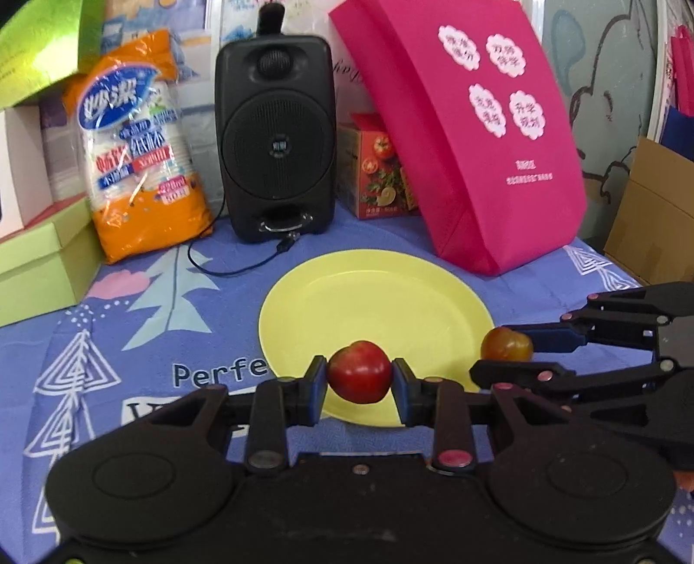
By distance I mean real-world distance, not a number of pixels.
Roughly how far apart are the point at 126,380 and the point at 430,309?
261 millimetres

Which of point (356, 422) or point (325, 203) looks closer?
point (356, 422)

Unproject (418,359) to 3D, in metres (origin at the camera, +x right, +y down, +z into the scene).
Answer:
(0.046, 0.055, 0.236)

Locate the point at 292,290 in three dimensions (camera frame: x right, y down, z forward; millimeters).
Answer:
(-55, 3, 274)

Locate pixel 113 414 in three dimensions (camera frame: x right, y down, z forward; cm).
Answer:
(-17.1, 9.0, 16.5)

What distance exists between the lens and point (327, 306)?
0.277m

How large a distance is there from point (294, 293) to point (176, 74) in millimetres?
319

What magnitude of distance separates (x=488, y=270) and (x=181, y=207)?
343 millimetres

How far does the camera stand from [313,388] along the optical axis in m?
0.112

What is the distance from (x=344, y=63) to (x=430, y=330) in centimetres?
37.8

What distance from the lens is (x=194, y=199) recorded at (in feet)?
1.089

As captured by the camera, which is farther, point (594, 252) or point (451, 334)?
point (594, 252)

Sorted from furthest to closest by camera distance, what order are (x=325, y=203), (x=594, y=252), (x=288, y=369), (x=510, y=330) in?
(x=594, y=252), (x=325, y=203), (x=288, y=369), (x=510, y=330)

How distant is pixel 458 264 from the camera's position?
0.331 m

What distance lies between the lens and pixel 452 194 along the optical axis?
0.296 metres

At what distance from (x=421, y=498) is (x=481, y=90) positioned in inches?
16.34

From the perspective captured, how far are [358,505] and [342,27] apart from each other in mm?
468

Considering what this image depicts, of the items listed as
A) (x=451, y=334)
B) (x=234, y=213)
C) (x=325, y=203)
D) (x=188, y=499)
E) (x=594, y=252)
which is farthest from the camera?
(x=594, y=252)

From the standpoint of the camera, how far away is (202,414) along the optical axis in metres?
0.076

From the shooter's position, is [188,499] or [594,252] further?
[594,252]

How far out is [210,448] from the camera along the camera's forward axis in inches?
2.35

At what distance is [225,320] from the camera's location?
0.256 m

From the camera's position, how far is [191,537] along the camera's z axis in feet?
0.118
